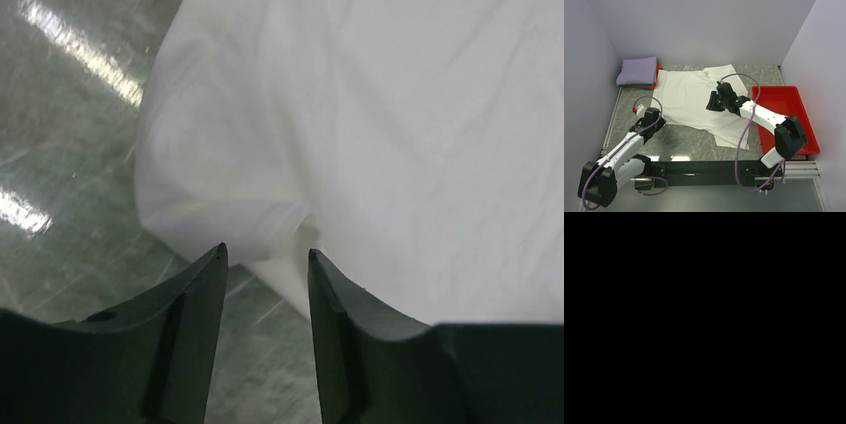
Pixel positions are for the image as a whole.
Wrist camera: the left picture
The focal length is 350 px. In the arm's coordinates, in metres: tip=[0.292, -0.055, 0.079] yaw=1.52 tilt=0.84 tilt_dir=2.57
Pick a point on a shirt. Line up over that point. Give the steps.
Shirt: pixel (397, 133)
Spot straight below the gripper: (220, 227)
Gap right in the picture ≈ 0.135 m
Gap up in the picture ≈ 0.058 m
Picture right, in the arm's axes = (cos(yaw), sin(yaw)) = (cos(1.52), sin(1.52)) = (0.051, 0.999)
Picture up, in the arm's axes = (-sin(yaw), cos(yaw)) = (-0.999, 0.051)
Move = gap right × picture right + gap up × picture up = 0.135 × (0.051, 0.999) + 0.058 × (-0.999, 0.051) = (-0.051, 0.138) m
Target = tip + move = (0.292, -0.055) + (-0.051, 0.138) = (0.241, 0.083) m
Distance to move = √((-0.051)² + 0.138²) = 0.147 m
Lined up before the move (within 0.02 m)? 0.147 ≥ 0.02, so no
